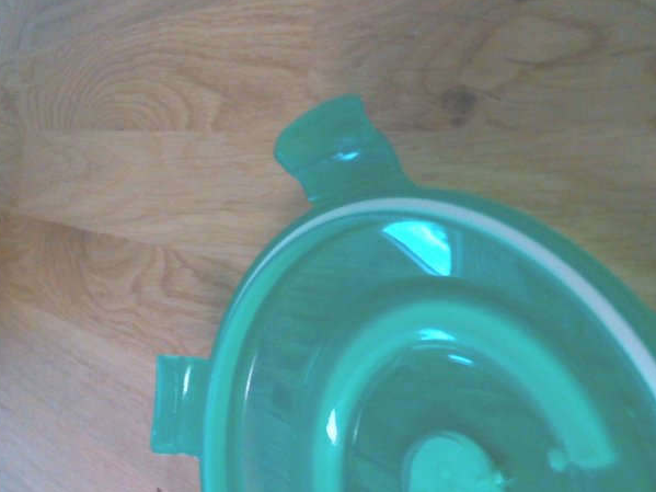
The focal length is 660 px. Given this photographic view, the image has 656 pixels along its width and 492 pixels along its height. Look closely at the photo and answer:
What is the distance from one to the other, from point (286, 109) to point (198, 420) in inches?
4.38

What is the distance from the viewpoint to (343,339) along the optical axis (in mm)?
203

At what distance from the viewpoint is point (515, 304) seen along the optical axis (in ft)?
0.543

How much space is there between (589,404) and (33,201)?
1.105 ft

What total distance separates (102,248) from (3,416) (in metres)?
0.157

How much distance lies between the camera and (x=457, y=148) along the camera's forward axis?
0.614 feet

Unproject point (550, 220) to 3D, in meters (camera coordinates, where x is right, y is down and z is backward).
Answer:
(0.056, -0.006, -0.167)

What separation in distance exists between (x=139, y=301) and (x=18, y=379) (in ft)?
0.476

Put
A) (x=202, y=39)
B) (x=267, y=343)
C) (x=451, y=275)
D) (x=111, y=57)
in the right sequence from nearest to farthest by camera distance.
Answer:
(x=451, y=275) → (x=267, y=343) → (x=202, y=39) → (x=111, y=57)

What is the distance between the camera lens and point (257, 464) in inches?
8.94

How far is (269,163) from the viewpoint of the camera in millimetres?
243

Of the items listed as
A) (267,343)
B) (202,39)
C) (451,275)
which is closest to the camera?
(451,275)

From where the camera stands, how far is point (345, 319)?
0.202 meters

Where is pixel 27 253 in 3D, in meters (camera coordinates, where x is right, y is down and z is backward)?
(-0.176, 0.004, -0.392)

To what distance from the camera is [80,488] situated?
0.336 meters

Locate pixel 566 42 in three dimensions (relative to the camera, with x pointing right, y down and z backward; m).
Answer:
(0.059, -0.051, -0.167)

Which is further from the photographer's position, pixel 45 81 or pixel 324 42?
pixel 45 81

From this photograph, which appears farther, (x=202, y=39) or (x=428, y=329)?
(x=202, y=39)

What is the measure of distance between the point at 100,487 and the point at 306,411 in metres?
0.161

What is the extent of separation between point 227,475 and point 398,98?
0.432 feet

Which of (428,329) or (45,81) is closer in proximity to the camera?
(428,329)

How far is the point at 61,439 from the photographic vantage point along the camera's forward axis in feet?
1.155

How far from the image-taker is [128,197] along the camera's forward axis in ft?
1.026
